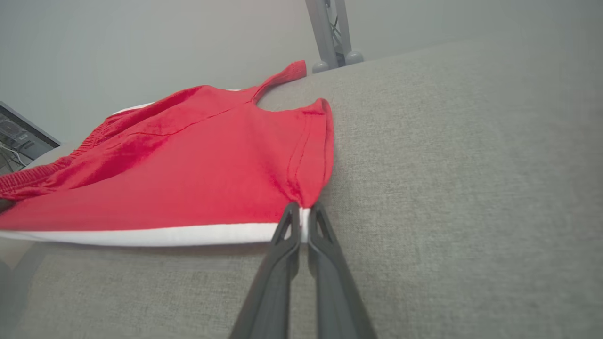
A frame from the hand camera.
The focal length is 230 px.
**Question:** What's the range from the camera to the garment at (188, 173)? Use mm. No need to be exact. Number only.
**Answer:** 196

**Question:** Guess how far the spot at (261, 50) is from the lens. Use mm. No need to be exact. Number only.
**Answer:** 518

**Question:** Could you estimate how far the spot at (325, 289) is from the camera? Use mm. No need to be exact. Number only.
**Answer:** 63

